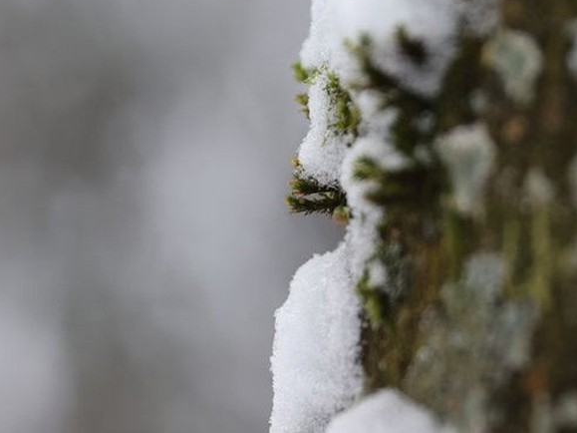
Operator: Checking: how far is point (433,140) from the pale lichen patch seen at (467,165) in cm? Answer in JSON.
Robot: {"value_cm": 1.1}
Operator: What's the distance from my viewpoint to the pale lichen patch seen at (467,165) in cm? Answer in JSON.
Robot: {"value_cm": 24.7}
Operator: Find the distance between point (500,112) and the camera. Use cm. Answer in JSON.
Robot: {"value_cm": 24.3}
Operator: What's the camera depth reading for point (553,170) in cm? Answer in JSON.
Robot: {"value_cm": 23.1}
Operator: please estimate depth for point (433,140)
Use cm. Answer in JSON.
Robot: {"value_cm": 25.5}
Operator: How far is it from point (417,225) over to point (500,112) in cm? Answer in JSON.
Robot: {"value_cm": 3.4}
